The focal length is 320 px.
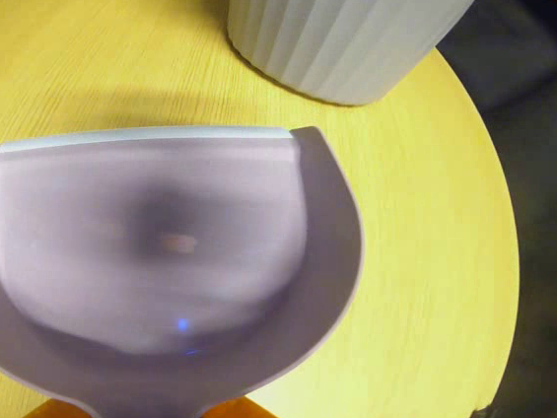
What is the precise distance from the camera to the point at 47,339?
10.6 cm

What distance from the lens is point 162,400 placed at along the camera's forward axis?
93 millimetres

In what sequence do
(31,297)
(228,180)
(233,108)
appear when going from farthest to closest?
(233,108), (228,180), (31,297)

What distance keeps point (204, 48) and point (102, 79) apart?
0.104 m

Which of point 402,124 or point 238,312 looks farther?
point 402,124

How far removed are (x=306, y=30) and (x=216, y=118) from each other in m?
0.108

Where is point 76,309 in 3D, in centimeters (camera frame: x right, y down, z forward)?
(-9.5, 5.6, 12.2)

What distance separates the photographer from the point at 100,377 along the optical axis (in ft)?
0.325

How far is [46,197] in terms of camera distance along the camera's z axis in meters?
0.134

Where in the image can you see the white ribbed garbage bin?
(334, 4)

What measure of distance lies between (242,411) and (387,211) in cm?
20.2

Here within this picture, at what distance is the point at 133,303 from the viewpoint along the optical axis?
13.5 centimetres

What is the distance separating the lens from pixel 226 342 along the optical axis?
0.461 feet

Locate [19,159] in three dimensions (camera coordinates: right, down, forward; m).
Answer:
(-0.139, -0.037, 0.130)

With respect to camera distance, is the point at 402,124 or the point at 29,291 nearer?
the point at 29,291

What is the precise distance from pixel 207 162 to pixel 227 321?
9.7 centimetres

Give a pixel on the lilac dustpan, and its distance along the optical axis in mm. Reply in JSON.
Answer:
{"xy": [148, 250], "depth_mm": 148}

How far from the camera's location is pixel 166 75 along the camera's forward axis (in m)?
0.235

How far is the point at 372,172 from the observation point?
0.261 metres
